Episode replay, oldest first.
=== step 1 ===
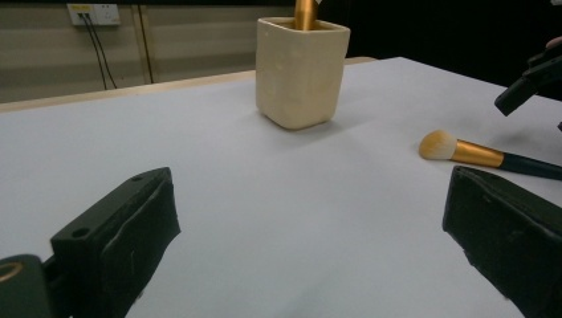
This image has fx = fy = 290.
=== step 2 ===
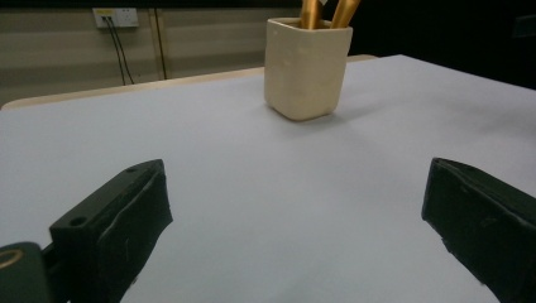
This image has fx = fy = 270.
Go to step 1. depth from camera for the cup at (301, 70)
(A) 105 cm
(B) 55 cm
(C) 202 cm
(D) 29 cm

(D) 29 cm

